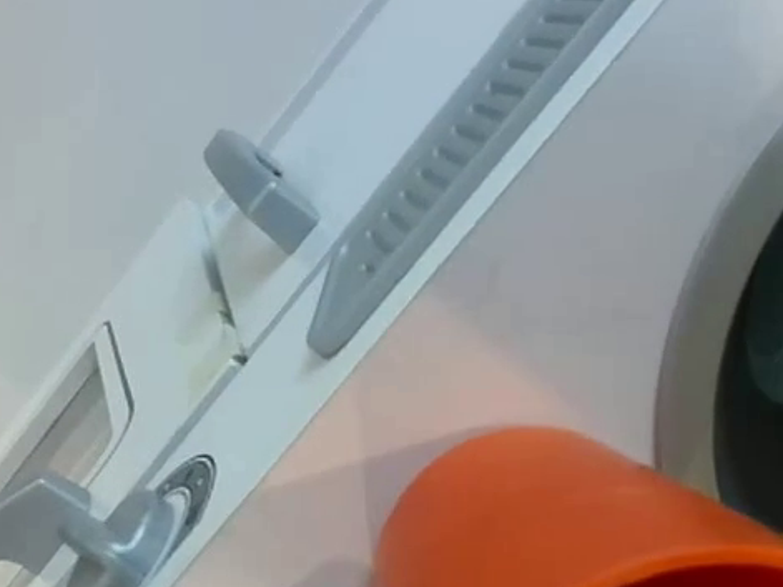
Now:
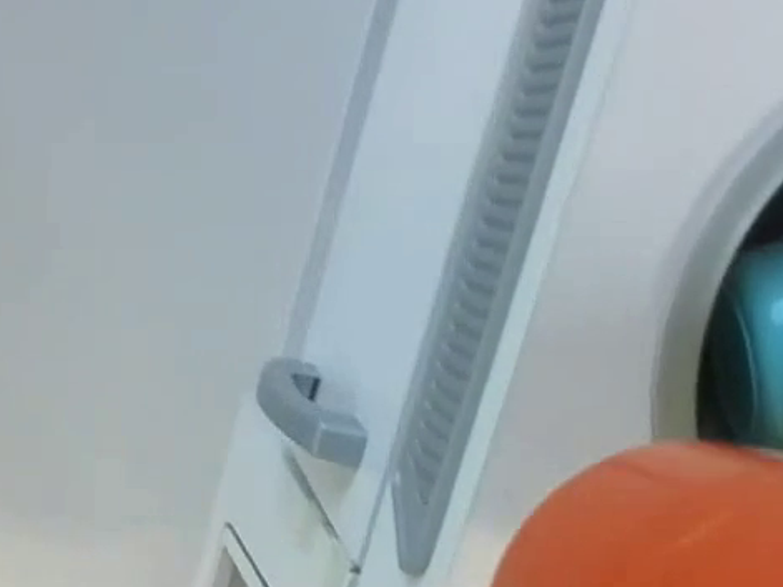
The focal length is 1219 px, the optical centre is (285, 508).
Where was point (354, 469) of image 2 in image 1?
[287, 253]
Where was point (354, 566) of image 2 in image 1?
[242, 353]
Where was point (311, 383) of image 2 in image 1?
[272, 169]
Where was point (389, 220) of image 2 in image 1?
[438, 9]
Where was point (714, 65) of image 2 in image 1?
out of view
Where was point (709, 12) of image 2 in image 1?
out of view
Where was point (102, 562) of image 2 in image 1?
out of view
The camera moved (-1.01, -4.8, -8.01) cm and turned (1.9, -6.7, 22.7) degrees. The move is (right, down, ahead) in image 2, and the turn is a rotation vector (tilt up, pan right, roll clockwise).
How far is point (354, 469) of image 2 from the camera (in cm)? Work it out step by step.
In image 1: (287, 253)
Lens distortion: small
Corrected for the turn = (287, 253) rotated by (-1.9, 6.7, -22.7) degrees = (335, 284)
Shift in y = 284 - 469 = -185 px
Pixels from centre = 284 - 508 = -224 px
Depth = (focal length × move down - pixels from centre × move ahead) / shift = (1219 × (-4.8) - (-224) × (-8.01)) / (-185) = (-5851.2 - 1794.24) / (-185) = -7645.44 / (-185) = 41.3 cm
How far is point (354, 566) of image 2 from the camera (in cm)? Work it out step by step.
In image 1: (242, 353)
Lens distortion: small
Corrected for the turn = (242, 353) rotated by (-1.9, 6.7, -22.7) degrees = (332, 394)
Shift in y = 394 - 566 = -172 px
Pixels from centre = 394 - 508 = -114 px
Depth = (focal length × move down - pixels from centre × move ahead) / shift = (1219 × (-4.8) - (-114) × (-8.01)) / (-172) = (-5851.2 - 913.14) / (-172) = -6764.34 / (-172) = 39.3 cm
